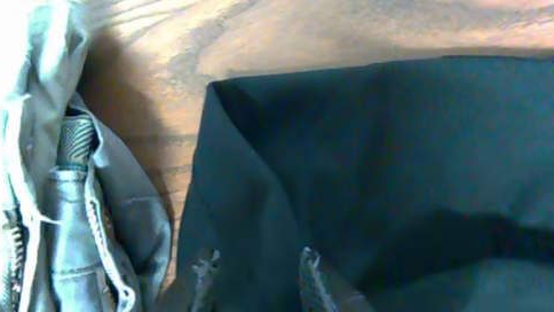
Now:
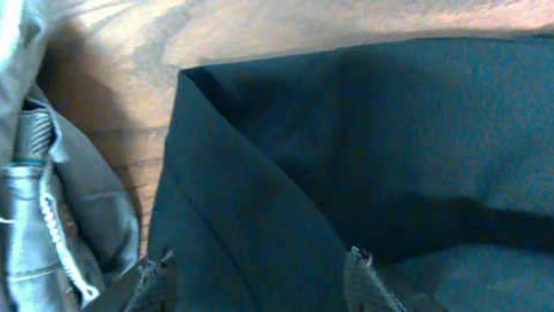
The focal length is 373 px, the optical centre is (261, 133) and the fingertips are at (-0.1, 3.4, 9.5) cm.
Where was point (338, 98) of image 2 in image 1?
[369, 112]
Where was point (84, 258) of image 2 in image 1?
[121, 260]
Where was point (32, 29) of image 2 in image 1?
[75, 38]
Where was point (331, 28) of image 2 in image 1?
[363, 43]
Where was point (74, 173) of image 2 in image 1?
[114, 178]
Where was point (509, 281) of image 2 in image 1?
[540, 296]
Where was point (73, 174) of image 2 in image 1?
[113, 179]
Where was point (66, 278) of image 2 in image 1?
[105, 278]
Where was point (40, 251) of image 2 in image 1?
[82, 252]
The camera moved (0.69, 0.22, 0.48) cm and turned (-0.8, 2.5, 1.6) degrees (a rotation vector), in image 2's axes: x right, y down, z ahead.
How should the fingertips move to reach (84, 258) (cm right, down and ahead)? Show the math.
Same point in image 1: (121, 260)
Lens distortion: small, but the shift is too small to rely on once the turn is undone
Depth by eye ≈ 14.5 cm
Right of the camera = (x − centre x) × depth ÷ focal length = (84 − 261) × 14.5 ÷ 373 = -6.9 cm
Down from the camera = (y − centre y) × depth ÷ focal length = (258 − 133) × 14.5 ÷ 373 = 4.9 cm
From the fingertips = (right, down, depth) − fingertips = (-6.9, 4.9, 14.5) − (-0.1, 3.4, 9.5) = (-6.8, 1.5, 5.0) cm
Between the fingers? no
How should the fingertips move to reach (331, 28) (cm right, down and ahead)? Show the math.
Same point in image 1: (363, 43)
Lens distortion: small, but the shift is too small to rely on once the turn is undone
Depth by eye ≈ 16.7 cm
Right of the camera = (x − centre x) × depth ÷ focal length = (331 − 261) × 16.7 ÷ 373 = 3.1 cm
Down from the camera = (y − centre y) × depth ÷ focal length = (28 − 133) × 16.7 ÷ 373 = -4.7 cm
From the fingertips = (right, down, depth) − fingertips = (3.1, -4.7, 16.7) − (-0.1, 3.4, 9.5) = (3.2, -8.1, 7.2) cm
Between the fingers? no
